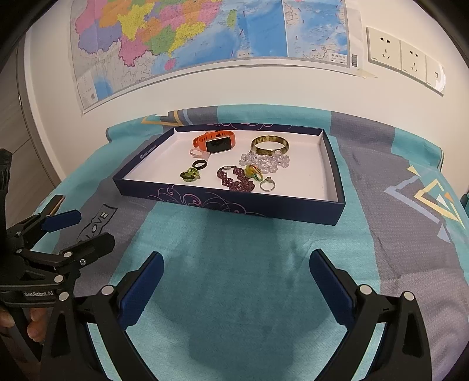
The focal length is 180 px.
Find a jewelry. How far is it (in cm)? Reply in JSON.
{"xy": [245, 184], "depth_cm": 21.7}
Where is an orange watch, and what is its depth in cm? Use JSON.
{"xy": [214, 142], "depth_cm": 27.4}
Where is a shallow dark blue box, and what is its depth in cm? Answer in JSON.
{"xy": [264, 204], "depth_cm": 16.8}
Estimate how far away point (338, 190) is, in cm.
16.2
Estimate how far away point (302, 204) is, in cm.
15.4
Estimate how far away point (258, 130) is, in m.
0.300
